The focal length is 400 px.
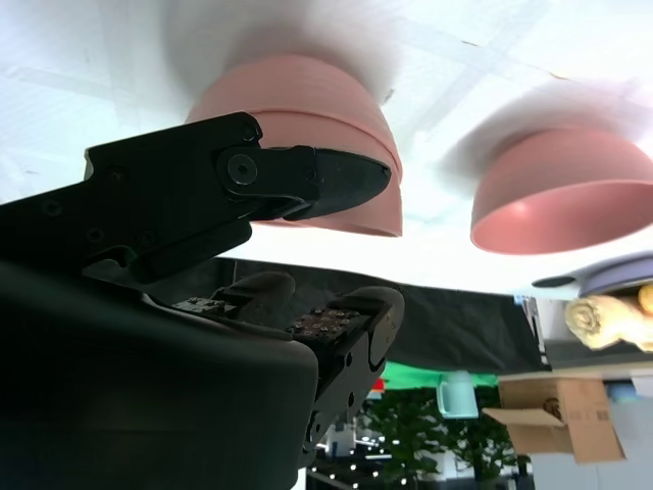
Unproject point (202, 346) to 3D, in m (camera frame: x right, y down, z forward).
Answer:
(-0.021, 0.016, 0.067)

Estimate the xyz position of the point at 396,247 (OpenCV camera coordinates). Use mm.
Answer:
(79, 0, 475)

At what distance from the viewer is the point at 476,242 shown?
29.0 centimetres

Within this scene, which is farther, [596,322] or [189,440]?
[596,322]

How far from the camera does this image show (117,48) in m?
0.204

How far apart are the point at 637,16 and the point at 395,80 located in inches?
4.48

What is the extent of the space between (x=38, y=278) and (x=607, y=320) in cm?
55.7

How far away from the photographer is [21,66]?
0.213m

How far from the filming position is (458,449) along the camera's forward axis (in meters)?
3.566

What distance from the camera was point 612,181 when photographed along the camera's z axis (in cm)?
20.8

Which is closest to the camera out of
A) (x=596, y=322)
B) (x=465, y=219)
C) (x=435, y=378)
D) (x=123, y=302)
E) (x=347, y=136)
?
(x=123, y=302)

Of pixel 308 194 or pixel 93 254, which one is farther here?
pixel 308 194

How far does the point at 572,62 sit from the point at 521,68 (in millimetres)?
25

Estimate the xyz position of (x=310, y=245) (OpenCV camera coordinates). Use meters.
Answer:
(-0.022, -0.003, 0.474)

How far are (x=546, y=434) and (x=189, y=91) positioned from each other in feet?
6.723

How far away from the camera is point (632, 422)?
5.444 ft

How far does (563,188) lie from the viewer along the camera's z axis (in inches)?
8.54

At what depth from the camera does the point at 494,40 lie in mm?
199

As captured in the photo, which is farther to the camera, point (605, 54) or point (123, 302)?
point (605, 54)

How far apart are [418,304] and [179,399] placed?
2.694 ft

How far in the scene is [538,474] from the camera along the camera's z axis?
6.484 feet

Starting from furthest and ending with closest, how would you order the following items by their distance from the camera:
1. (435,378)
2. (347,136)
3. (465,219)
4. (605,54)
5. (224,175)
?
(435,378) > (465,219) > (605,54) > (347,136) > (224,175)

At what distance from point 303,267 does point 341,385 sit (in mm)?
693
